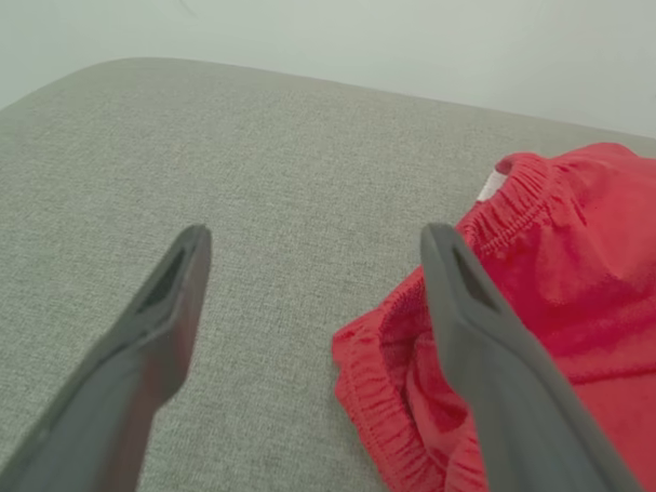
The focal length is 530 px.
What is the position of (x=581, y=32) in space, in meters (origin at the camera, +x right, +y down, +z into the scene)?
(0.295, -0.248, 0.599)

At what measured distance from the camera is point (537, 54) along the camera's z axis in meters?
0.62

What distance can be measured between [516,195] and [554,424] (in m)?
0.16

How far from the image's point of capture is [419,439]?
0.610ft

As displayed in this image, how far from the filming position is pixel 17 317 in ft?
0.74

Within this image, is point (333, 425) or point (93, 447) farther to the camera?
point (333, 425)

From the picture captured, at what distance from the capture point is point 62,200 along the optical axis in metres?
0.29

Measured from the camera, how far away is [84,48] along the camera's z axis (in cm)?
68.3

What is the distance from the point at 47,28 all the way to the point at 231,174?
1.757 feet

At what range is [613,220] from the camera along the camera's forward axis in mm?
230

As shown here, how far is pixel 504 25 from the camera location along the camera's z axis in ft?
1.99

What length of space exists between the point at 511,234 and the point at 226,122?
24.6 centimetres

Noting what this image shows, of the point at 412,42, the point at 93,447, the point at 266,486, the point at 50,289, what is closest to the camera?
the point at 93,447

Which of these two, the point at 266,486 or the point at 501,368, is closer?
the point at 501,368

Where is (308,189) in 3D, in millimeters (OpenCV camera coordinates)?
(-12, -35, 317)

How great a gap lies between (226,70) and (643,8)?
47.1 centimetres

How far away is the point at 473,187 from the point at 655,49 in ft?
1.41

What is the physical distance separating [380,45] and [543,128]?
0.880 ft

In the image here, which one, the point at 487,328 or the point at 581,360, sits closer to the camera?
the point at 487,328

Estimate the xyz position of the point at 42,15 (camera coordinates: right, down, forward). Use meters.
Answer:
(-0.381, -0.309, 0.663)

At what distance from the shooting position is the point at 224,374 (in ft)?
0.71

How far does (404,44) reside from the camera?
0.64m

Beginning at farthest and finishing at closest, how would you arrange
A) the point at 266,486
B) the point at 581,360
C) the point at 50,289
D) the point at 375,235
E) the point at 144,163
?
the point at 144,163 > the point at 375,235 > the point at 50,289 > the point at 581,360 > the point at 266,486
